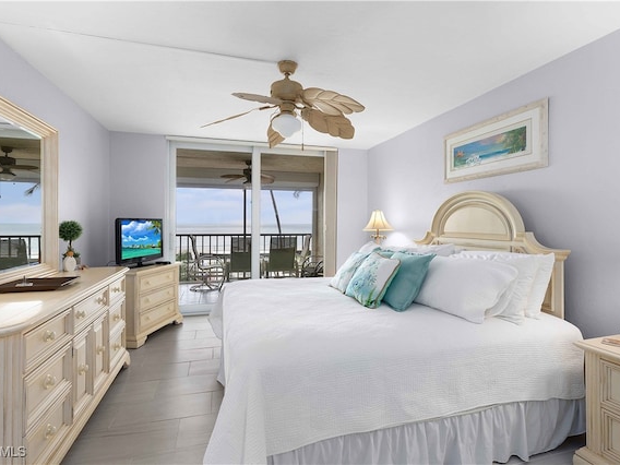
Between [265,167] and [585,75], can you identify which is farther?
[265,167]

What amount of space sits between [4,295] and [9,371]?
28.0 inches

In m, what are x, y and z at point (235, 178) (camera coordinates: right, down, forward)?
(-1.13, -0.82, 4.79)

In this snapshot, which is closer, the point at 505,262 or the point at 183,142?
the point at 505,262

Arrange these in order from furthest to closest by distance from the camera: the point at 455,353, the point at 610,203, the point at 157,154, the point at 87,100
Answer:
the point at 157,154 > the point at 87,100 > the point at 610,203 > the point at 455,353

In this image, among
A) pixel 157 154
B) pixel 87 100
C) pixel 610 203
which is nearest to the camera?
pixel 610 203

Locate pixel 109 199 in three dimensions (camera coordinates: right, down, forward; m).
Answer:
(-2.58, -0.43, 4.04)

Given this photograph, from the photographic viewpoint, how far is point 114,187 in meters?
4.06

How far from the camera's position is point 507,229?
250cm

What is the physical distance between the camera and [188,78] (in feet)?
8.29

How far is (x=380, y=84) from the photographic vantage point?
106 inches

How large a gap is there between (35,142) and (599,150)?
12.6 ft

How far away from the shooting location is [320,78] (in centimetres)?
255

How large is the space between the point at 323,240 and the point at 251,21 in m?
3.55

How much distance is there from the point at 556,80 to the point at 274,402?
2.76 metres

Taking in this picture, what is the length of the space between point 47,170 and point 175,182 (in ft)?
6.66

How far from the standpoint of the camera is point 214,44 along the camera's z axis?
205cm

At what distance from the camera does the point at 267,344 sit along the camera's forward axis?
57.4 inches

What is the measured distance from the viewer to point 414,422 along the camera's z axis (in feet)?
4.93

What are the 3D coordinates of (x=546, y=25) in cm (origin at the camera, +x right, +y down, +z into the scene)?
(137, -120, 191)

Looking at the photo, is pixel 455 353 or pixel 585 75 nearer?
pixel 455 353

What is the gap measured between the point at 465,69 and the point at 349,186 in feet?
8.71

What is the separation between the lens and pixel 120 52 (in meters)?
2.15
